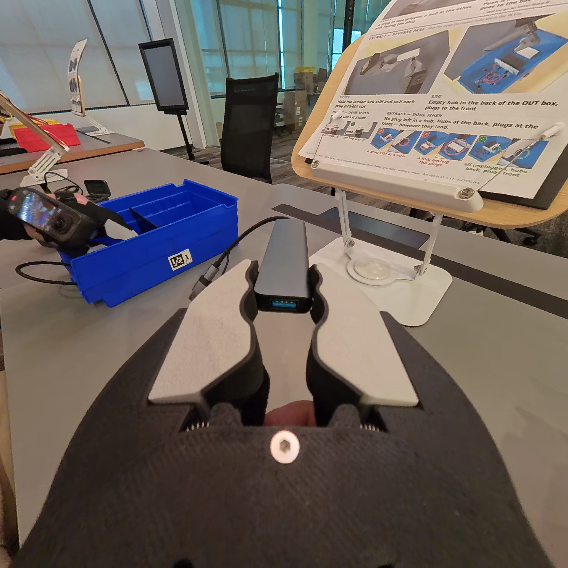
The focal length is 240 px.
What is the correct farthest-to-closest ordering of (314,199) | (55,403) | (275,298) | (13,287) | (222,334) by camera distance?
1. (314,199)
2. (13,287)
3. (55,403)
4. (275,298)
5. (222,334)

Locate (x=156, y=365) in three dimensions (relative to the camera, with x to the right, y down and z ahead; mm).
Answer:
(-37, 24, 70)

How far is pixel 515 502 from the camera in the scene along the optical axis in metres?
0.046

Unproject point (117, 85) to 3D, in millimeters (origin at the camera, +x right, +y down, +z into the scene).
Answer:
(-2646, -3148, 3776)

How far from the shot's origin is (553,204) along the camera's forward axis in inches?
8.37

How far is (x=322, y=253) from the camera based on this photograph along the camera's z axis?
0.478 m

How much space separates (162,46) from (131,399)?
1.953 meters

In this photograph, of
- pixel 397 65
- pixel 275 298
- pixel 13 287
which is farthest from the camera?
pixel 13 287

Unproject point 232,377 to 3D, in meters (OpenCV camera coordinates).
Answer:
(-0.015, 0.026, 0.067)

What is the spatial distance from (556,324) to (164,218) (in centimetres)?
73.2

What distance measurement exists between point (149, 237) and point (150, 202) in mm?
220

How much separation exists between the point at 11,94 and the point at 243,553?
17.567ft

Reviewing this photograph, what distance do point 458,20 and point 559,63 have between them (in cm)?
13.4

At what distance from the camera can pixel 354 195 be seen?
2.548m

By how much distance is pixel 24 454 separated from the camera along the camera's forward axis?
236 millimetres

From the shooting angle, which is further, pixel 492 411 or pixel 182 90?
pixel 182 90

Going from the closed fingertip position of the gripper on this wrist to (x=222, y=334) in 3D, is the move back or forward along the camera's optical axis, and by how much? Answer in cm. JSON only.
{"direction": "back", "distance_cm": 6.3}

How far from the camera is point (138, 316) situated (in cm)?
37.6

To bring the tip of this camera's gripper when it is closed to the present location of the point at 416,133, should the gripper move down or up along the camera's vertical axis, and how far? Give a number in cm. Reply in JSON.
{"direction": "up", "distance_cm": 17.1}

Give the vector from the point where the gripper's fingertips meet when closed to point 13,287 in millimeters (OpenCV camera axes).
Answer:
(-510, 17, 305)

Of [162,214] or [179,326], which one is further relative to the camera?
[162,214]

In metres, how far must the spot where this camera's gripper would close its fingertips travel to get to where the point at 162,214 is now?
0.533

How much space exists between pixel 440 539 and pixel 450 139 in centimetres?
34.4

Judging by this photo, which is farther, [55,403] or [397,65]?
[397,65]

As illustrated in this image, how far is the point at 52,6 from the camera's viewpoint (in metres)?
3.059

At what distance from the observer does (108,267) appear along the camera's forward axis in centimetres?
35.2

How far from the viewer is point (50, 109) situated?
3410 mm
